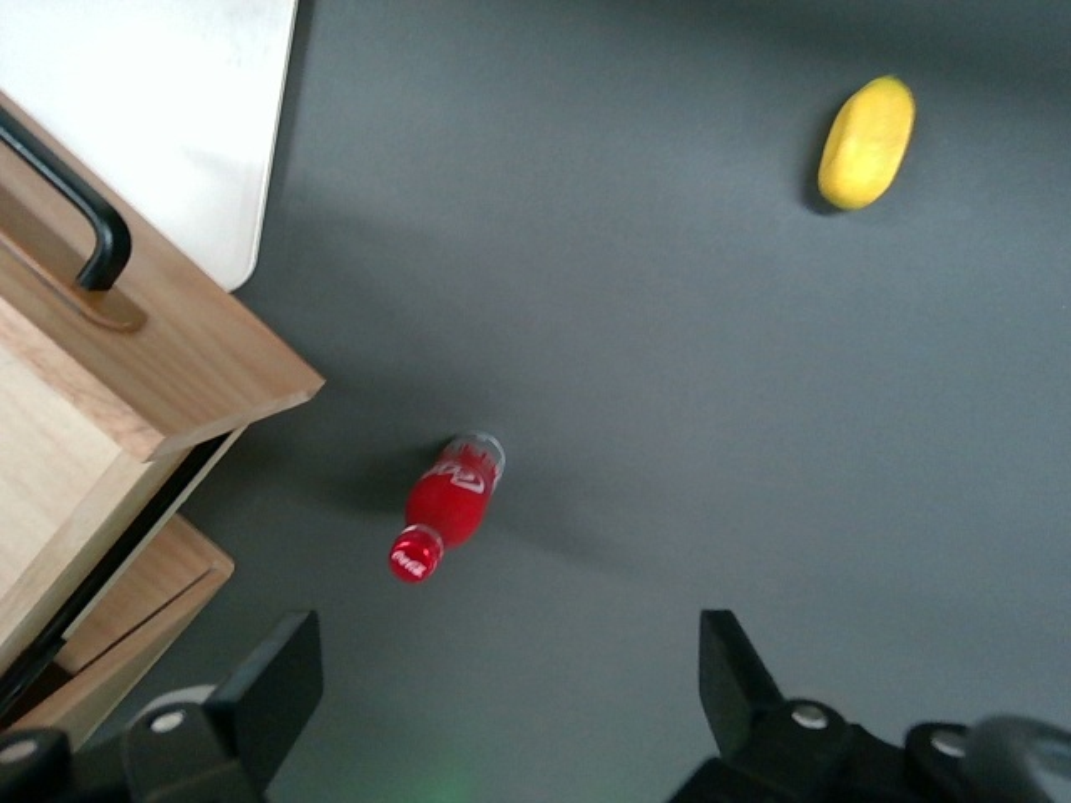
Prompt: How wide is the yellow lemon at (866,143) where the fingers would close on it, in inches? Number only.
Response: 2.1

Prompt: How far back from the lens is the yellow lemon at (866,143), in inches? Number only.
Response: 16.9

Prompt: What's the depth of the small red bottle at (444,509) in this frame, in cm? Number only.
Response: 41.7

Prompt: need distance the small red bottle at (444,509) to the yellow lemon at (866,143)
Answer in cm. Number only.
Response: 37.1

